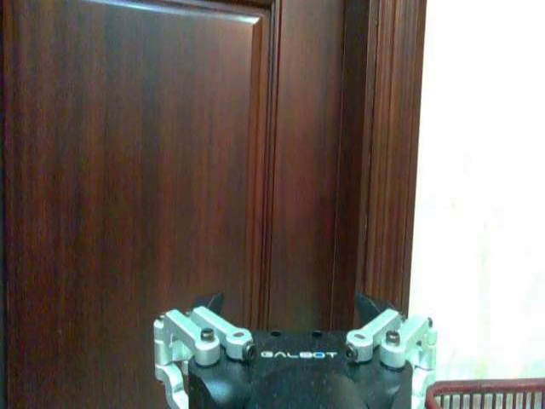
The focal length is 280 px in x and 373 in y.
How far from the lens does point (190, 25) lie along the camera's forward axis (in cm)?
43.7

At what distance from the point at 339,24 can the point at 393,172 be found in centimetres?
22.1

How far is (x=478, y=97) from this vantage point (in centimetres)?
40.3

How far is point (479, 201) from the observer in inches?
16.13

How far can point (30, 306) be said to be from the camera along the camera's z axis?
16.95 inches

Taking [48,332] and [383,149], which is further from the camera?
[48,332]

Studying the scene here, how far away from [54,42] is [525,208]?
0.74 m

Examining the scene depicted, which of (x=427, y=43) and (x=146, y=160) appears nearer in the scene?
(x=427, y=43)

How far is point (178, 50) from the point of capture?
437 mm

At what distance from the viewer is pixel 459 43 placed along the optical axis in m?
0.40

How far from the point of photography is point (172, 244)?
1.485ft

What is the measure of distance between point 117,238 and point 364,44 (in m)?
0.44

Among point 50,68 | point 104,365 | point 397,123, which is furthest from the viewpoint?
point 104,365

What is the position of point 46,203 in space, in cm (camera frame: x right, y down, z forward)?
(-35.6, -0.6, 42.4)

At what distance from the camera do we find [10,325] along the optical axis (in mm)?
429

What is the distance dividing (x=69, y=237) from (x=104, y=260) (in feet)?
0.19

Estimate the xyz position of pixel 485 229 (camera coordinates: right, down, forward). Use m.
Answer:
(0.318, 0.024, 0.413)

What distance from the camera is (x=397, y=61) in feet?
1.22

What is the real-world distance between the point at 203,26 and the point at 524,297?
0.60m

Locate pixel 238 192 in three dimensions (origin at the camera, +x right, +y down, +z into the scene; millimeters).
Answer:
(-64, -20, 461)

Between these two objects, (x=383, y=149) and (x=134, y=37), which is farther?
(x=134, y=37)

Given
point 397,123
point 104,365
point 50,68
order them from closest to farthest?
point 397,123 → point 50,68 → point 104,365

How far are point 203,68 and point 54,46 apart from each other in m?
0.22
